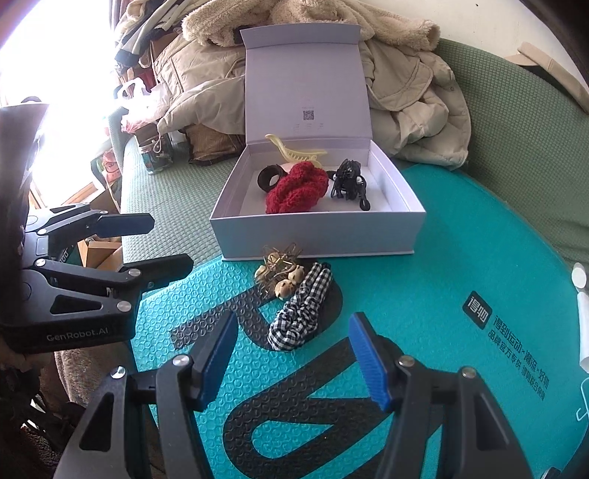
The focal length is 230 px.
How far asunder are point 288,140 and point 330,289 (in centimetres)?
27.6

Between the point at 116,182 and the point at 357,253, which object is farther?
the point at 116,182

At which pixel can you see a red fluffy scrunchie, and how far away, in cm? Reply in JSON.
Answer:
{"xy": [296, 187], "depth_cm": 24.9}

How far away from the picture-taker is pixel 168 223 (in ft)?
1.06

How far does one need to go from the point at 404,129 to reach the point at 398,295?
33.2cm

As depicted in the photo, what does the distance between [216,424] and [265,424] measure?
0.04 meters

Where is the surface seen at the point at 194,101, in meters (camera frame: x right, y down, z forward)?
(-0.188, -0.265, 0.346)

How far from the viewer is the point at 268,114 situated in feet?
1.21

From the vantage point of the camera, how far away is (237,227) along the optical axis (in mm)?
225

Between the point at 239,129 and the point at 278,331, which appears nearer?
the point at 278,331

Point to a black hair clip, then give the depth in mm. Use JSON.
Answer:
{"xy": [346, 179], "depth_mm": 313}

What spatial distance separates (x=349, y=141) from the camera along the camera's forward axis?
0.37 metres

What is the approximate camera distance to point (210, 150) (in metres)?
0.46

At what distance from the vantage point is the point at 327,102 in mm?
358

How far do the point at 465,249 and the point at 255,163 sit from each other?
375 mm

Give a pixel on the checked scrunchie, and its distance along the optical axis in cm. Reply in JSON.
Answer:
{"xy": [301, 309], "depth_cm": 19.0}

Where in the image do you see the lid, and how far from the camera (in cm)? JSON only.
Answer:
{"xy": [305, 83], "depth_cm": 35.3}

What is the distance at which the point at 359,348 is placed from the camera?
9.5cm

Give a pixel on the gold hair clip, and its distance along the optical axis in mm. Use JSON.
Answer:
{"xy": [281, 272], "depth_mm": 212}

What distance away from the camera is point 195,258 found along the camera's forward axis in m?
0.27

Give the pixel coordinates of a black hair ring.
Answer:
(268, 177)

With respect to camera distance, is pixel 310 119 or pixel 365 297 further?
pixel 310 119

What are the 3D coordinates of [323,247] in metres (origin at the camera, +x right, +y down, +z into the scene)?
(0.031, 0.008, 0.242)
